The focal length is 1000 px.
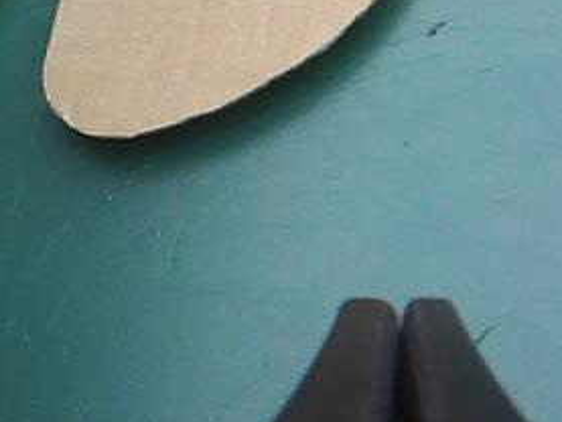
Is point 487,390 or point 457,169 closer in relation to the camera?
point 487,390

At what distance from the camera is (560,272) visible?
0.216m

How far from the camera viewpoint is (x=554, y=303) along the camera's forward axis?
0.701 feet

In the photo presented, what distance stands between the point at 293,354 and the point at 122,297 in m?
0.040

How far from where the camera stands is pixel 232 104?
0.777 ft

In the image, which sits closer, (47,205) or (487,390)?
(487,390)

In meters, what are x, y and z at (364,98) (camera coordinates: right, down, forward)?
(0.020, -0.027, 0.236)

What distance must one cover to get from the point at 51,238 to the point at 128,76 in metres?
0.042

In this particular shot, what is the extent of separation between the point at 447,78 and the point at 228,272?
6.8 centimetres

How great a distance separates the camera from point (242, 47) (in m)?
0.240

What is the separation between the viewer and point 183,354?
224 mm

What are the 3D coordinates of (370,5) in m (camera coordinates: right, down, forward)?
(0.022, -0.050, 0.240)

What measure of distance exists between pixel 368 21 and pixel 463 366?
0.156m

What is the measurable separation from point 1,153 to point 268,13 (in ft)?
0.232

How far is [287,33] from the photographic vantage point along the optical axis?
0.789ft

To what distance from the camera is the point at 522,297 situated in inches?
8.47

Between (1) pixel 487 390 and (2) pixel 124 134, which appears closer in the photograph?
(1) pixel 487 390

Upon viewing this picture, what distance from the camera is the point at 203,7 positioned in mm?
246

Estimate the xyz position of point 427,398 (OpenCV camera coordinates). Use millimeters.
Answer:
(14, 17, 95)

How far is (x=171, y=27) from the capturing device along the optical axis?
0.804 ft

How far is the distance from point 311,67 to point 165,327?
0.228 ft
